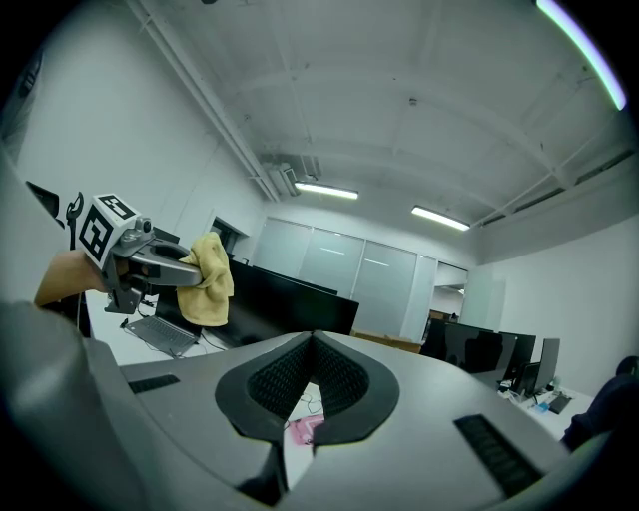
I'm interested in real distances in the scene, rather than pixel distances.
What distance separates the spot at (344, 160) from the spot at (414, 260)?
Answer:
around 8.3 ft
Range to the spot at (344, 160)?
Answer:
around 8.9 ft
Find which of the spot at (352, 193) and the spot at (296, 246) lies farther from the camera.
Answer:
the spot at (296, 246)
